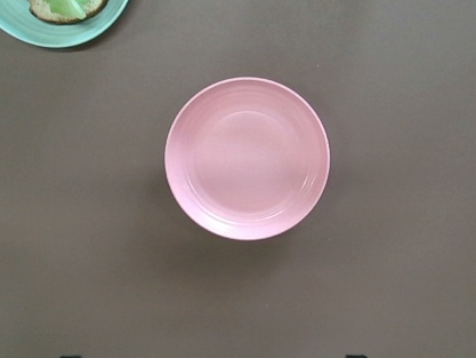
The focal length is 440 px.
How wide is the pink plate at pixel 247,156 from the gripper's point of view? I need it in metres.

~0.197 m.

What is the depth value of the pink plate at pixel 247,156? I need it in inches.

~21.8 in.

